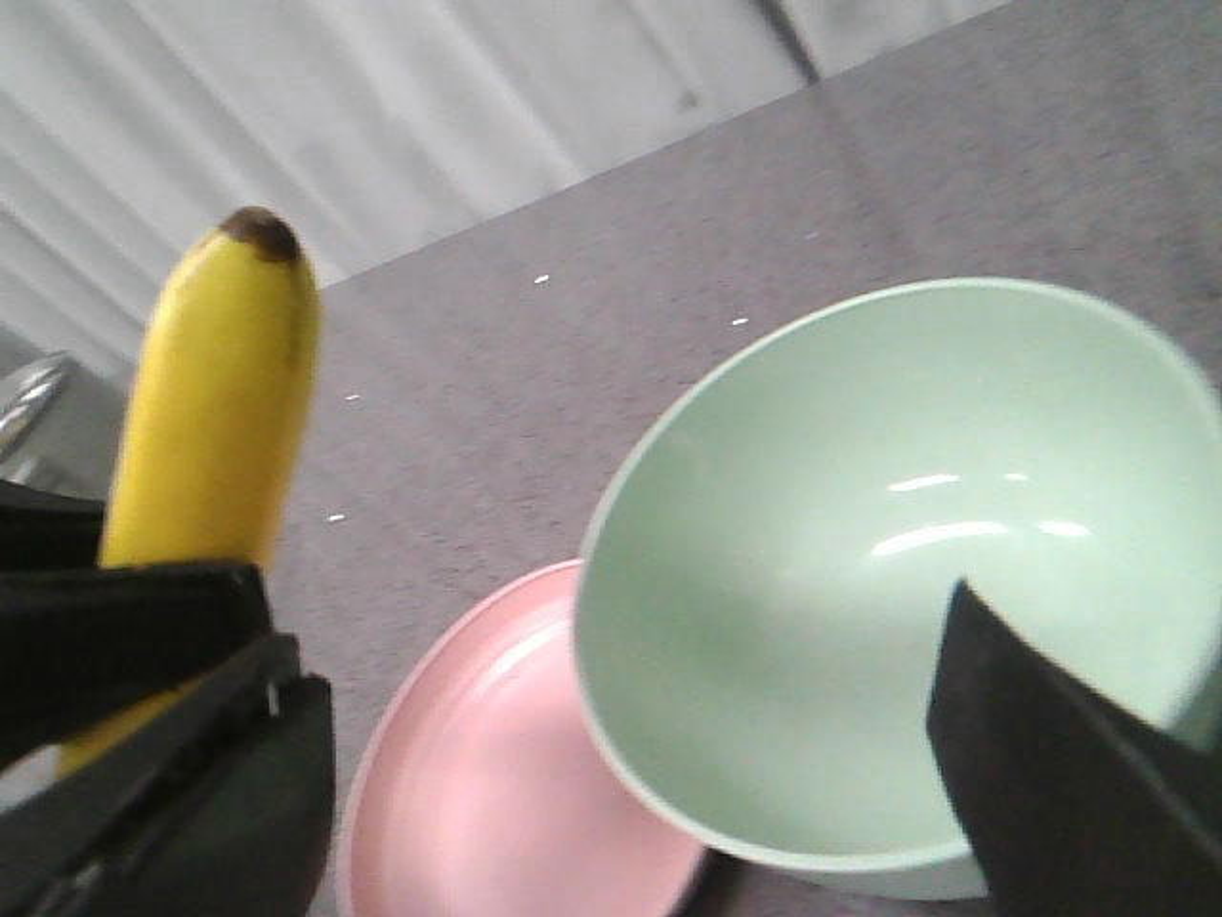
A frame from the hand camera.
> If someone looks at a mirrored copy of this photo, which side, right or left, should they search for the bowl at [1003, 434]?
left
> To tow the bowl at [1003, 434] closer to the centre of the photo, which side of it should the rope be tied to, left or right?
left
